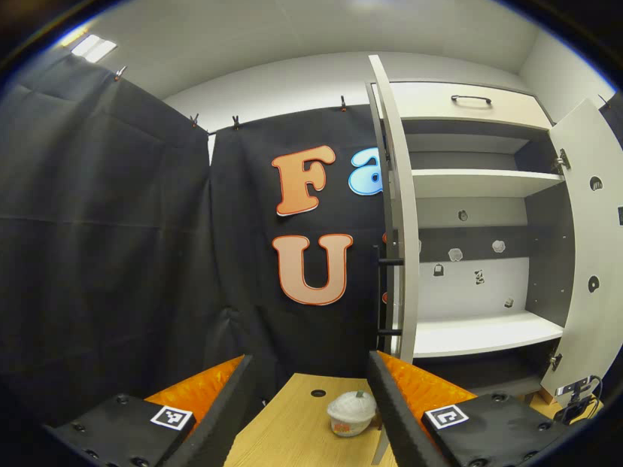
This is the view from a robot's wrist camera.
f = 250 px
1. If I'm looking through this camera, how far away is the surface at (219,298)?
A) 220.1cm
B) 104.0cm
B) 104.0cm
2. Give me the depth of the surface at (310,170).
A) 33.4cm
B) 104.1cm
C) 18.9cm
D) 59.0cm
B) 104.1cm
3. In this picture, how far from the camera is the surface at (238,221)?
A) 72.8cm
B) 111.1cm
B) 111.1cm
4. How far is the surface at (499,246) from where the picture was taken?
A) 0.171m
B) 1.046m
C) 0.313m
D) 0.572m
D) 0.572m
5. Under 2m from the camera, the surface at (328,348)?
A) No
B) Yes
B) Yes
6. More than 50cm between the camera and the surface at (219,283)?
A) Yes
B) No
A) Yes
